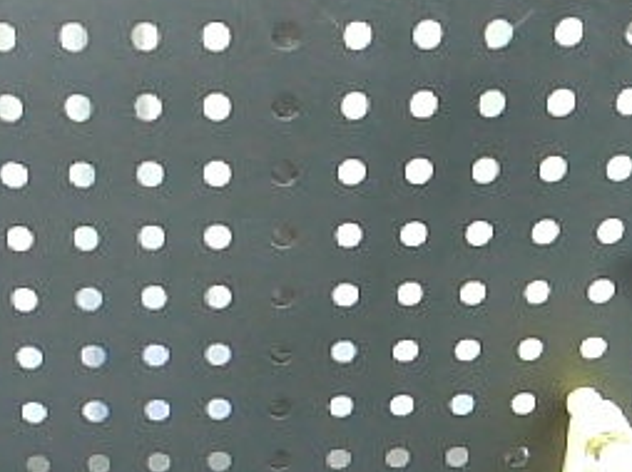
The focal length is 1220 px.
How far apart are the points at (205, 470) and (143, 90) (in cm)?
10.1
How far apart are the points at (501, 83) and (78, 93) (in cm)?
9.6
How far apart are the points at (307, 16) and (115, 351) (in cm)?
9.4
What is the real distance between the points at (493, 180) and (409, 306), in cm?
3.7
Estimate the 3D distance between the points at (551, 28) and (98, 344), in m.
0.13
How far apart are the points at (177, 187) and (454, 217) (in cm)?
6.6
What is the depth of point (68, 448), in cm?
31.9
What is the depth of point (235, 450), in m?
0.32
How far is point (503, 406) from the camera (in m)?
0.32
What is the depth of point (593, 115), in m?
0.28
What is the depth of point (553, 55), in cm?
27.7
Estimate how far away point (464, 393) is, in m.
0.31
